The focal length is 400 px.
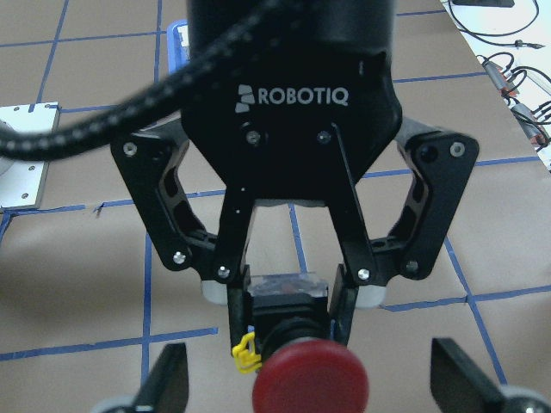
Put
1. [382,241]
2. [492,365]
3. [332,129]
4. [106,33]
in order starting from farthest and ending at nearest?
1. [106,33]
2. [492,365]
3. [382,241]
4. [332,129]

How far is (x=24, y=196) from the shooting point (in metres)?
0.688

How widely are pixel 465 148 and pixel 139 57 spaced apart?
2.938 ft

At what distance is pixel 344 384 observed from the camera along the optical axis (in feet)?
0.460

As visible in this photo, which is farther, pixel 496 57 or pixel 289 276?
pixel 496 57

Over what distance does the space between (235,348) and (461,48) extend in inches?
37.70

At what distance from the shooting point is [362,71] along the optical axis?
0.462ft

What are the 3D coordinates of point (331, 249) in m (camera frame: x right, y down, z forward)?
(0.087, 0.068, 0.641)

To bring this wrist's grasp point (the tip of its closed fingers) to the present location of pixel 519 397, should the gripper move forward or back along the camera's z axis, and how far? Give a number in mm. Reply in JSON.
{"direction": "back", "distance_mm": 48}

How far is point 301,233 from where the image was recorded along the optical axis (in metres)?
0.656

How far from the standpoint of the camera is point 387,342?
1.843 feet

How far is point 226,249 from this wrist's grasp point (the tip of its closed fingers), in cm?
5.4

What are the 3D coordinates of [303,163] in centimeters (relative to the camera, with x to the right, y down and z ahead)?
(1.0, -1.7, 15.9)

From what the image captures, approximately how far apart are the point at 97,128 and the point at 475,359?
1.932 ft

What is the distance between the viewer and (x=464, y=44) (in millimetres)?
924

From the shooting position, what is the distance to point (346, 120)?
15.0 centimetres

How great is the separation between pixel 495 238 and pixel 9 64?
1.051 m

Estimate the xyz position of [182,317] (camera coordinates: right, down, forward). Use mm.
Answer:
(-138, 162, 581)

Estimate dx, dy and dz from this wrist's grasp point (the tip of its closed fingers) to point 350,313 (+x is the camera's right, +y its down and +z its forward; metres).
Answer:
(0.022, -0.009, 0.021)

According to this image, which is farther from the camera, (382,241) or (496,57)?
(496,57)

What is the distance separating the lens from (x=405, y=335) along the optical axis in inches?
22.35

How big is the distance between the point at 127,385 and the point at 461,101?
79.1cm

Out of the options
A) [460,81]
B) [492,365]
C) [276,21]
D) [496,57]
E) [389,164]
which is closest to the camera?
[276,21]

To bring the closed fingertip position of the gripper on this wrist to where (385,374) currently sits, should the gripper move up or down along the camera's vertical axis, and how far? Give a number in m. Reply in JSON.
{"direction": "down", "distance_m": 0.169}

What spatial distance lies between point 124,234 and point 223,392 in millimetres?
297

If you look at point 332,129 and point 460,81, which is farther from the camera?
point 460,81

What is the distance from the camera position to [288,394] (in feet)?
0.459
